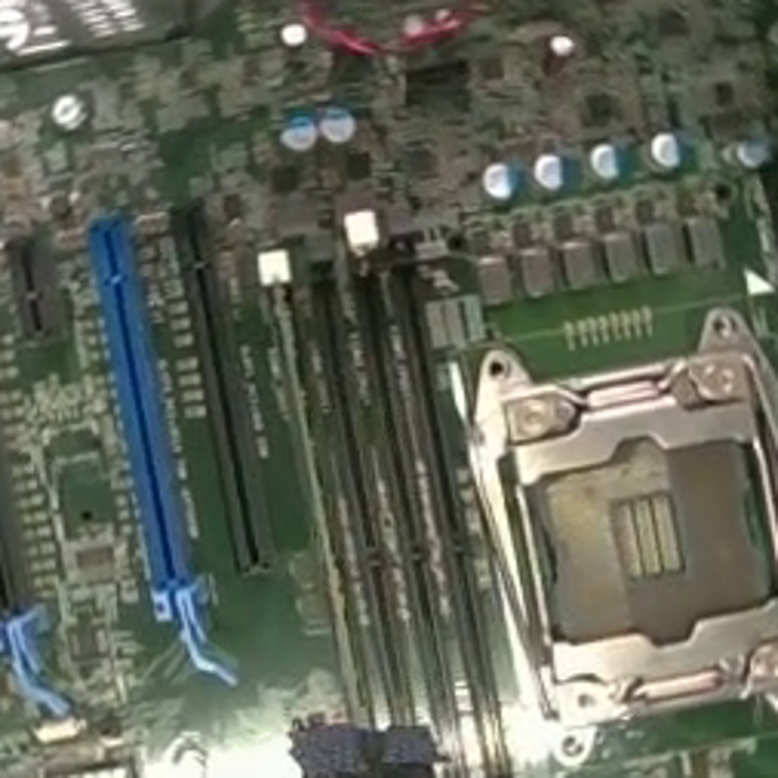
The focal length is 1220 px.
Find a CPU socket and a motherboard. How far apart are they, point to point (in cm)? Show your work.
CPU socket: at (659, 548), depth ≈ 29.5 cm
Motherboard: at (241, 385), depth ≈ 29.9 cm
Offset across the image ≈ 11.0 cm
Depth offset = 29.9 − 29.5 = 0.4 cm
Straight-line distance = √(offset across the image² + depth offset²) = √(11.0² + 0.4²) = 11.0 cm
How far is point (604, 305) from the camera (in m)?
0.298
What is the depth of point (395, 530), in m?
0.298
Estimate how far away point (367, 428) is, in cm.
29.8
